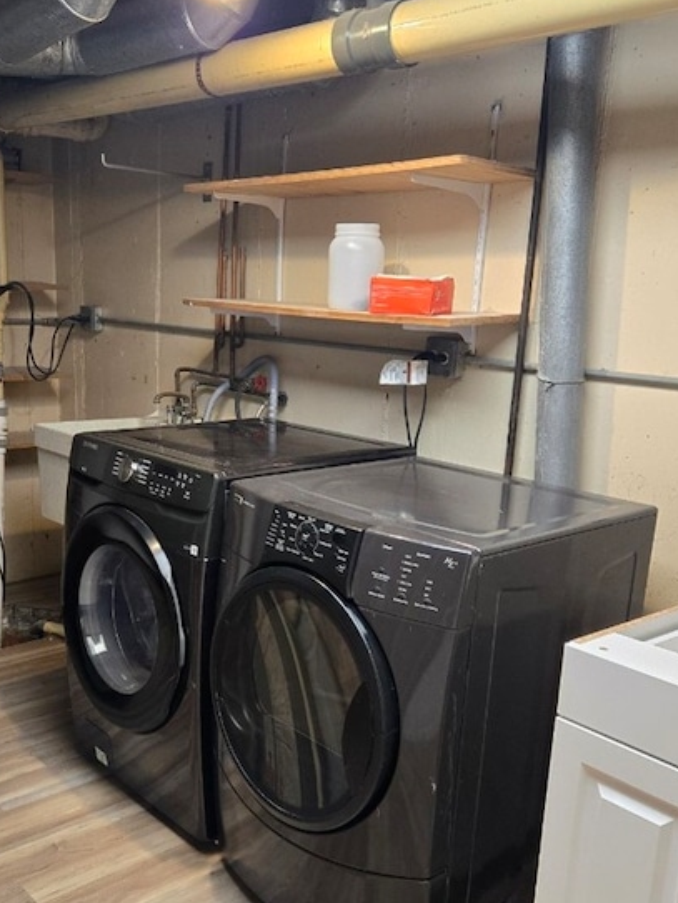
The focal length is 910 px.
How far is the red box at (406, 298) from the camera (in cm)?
235.4
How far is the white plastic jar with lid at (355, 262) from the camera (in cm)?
262.1
